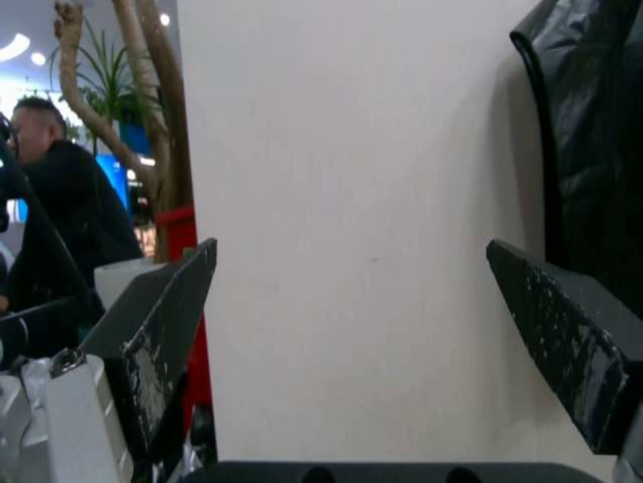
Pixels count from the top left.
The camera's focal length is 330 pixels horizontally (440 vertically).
closer to viewer the wall at [365, 323] vs the spot at [608, 182] = the spot at [608, 182]
the spot at [222, 227] range from camera = 50.7 centimetres
extra camera distance the spot at [221, 412] compared to the spot at [407, 159] = 9.1 centimetres
the spot at [276, 210] distance from viewpoint = 48.4 centimetres
the spot at [407, 159] to the wall at [365, 323] straight line = 17.7 centimetres
the spot at [321, 318] observed depth = 47.6 centimetres
the spot at [575, 22] z-depth = 32.2 centimetres
true distance the spot at [221, 412] to the spot at [321, 318] = 20.9 centimetres
